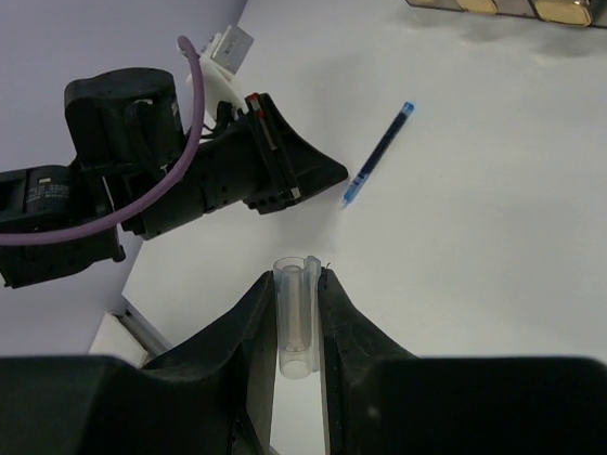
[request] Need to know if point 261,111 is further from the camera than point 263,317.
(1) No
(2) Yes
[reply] (2) Yes
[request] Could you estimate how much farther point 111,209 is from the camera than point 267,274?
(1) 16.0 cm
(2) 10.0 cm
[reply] (1) 16.0 cm
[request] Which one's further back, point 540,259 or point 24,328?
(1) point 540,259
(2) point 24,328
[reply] (2) point 24,328
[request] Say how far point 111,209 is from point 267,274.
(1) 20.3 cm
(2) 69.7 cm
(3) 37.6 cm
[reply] (1) 20.3 cm
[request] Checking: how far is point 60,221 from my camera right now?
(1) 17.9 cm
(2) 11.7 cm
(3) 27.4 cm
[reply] (3) 27.4 cm
